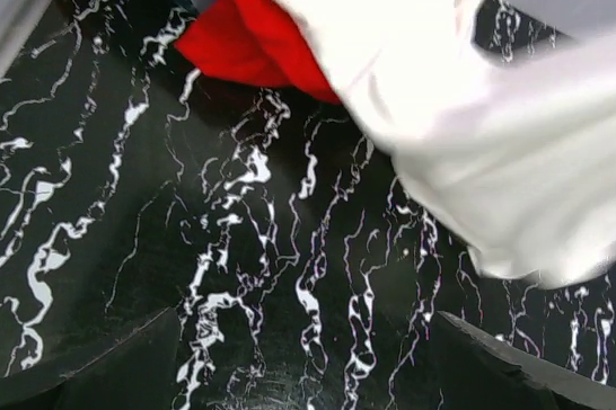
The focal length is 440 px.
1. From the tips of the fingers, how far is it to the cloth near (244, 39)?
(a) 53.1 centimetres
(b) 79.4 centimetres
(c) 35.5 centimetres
c
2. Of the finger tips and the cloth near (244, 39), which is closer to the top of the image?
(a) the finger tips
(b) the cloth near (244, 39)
b
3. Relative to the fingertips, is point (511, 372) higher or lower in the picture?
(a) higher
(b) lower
b
